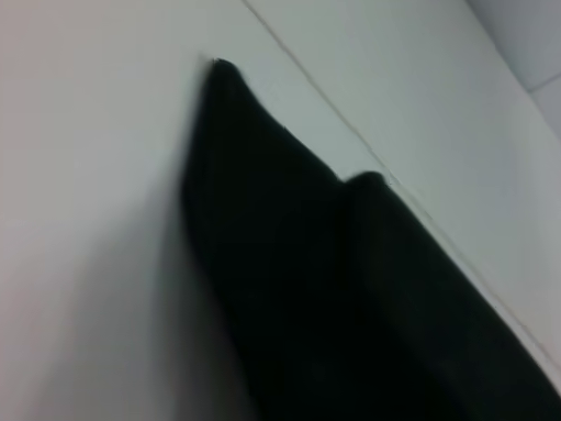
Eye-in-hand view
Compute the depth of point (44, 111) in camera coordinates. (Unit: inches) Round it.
7 inches
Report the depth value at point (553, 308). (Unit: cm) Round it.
57 centimeters
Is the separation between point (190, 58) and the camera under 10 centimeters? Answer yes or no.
no
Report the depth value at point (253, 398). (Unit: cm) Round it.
22 centimeters
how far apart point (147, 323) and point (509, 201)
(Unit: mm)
491 millimeters
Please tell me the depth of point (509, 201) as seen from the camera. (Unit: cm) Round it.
61 centimeters
